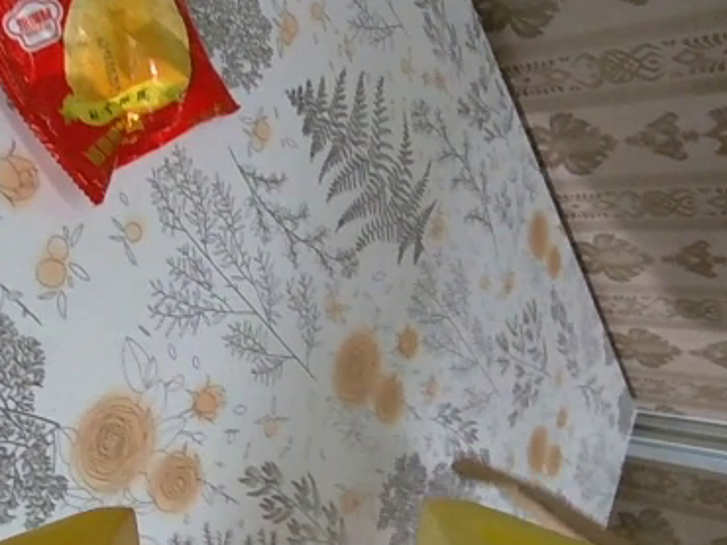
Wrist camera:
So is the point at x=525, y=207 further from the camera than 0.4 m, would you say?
Yes
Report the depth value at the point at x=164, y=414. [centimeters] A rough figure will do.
33
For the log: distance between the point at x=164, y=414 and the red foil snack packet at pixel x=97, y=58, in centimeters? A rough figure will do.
15
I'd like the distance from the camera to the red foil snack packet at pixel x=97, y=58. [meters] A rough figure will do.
0.28
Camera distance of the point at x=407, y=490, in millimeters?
503
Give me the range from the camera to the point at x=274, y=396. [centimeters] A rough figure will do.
39
